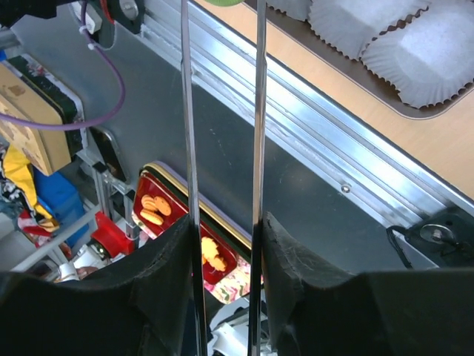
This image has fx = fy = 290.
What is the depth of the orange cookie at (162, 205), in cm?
55.5
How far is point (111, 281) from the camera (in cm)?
6.5
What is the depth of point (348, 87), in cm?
26.8
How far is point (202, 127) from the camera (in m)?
0.42
